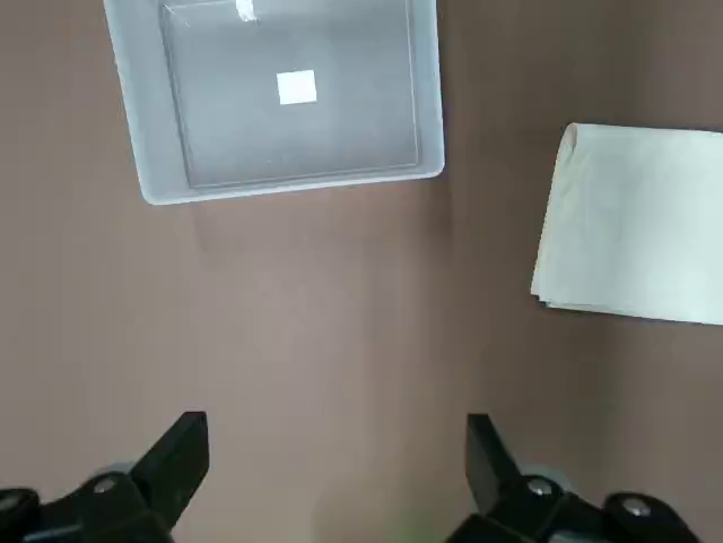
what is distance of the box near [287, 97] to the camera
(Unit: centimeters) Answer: 54.3cm.
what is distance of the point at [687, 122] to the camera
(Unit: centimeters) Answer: 54.2cm.
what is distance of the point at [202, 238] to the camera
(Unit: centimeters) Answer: 57.5cm.
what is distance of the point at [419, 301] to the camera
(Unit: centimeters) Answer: 58.9cm.
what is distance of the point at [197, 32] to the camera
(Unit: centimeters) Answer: 52.7cm.
